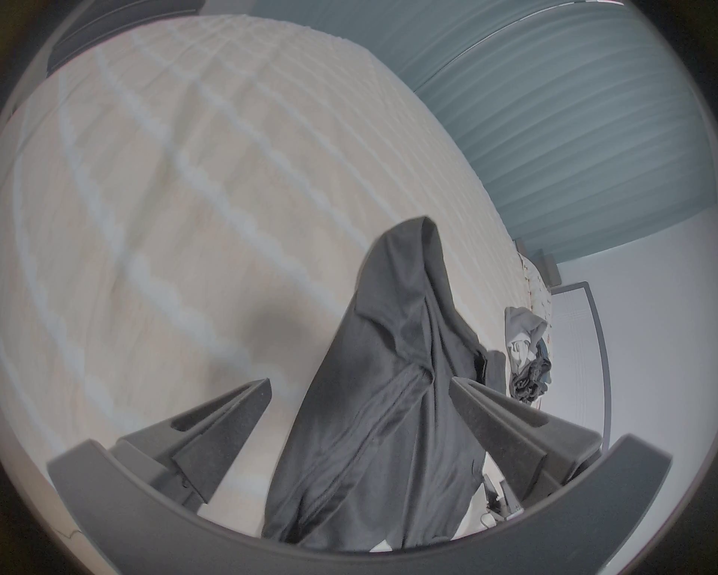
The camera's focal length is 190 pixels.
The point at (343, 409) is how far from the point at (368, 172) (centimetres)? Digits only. 27.4
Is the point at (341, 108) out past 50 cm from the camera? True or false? False.
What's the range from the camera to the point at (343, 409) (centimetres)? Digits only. 13.7
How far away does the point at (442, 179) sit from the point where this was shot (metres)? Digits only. 0.428
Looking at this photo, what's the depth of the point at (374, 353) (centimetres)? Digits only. 16.9
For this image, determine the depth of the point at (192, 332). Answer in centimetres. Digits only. 9.5
